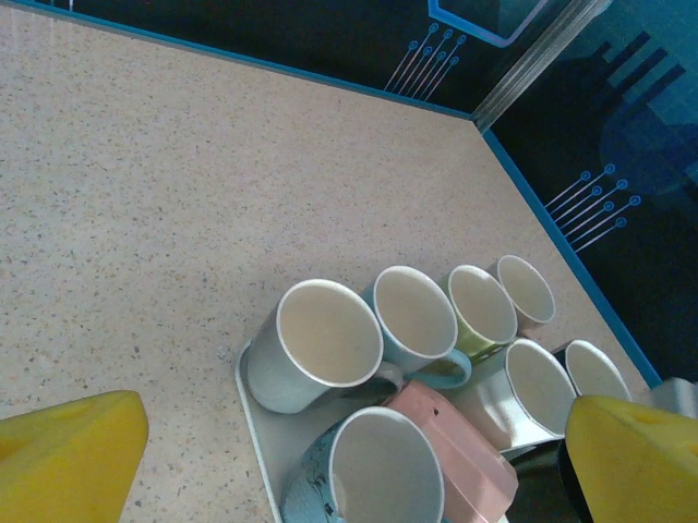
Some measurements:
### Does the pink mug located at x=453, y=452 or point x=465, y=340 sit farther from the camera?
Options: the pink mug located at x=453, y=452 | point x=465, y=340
point x=465, y=340

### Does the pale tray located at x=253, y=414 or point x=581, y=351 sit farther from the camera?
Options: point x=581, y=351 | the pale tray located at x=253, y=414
point x=581, y=351

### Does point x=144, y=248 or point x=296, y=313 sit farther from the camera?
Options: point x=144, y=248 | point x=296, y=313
point x=144, y=248

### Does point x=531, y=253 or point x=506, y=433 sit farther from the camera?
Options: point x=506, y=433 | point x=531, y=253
point x=531, y=253

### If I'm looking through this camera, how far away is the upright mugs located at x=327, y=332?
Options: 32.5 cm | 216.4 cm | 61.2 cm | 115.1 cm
32.5 cm

